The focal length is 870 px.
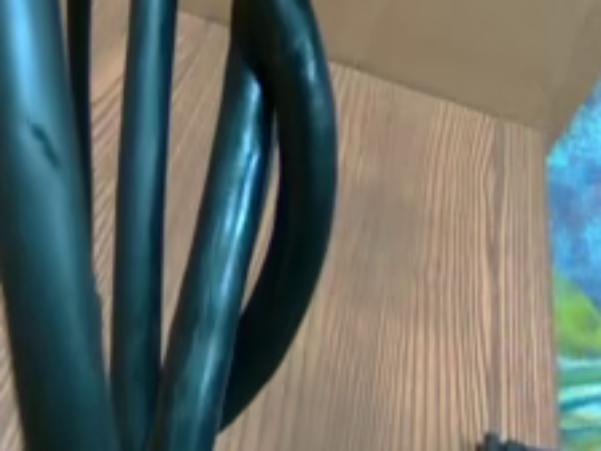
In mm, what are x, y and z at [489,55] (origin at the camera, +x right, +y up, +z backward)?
(177, 165, -871)

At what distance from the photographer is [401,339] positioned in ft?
2.17

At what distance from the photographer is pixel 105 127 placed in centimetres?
72.8

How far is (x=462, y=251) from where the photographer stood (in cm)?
75.1

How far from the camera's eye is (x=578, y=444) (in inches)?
48.84

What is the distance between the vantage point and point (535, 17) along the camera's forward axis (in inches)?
33.00

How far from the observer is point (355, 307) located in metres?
0.67

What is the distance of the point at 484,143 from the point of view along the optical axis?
874 millimetres

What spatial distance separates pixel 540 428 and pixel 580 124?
0.38 m

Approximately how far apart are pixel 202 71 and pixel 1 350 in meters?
0.37

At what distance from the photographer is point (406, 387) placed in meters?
0.63

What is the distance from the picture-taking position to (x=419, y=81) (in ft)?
2.96

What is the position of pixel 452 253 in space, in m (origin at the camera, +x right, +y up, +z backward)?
(0.120, -0.022, -0.745)

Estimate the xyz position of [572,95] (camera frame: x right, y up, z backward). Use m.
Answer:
(0.257, 0.127, -0.887)
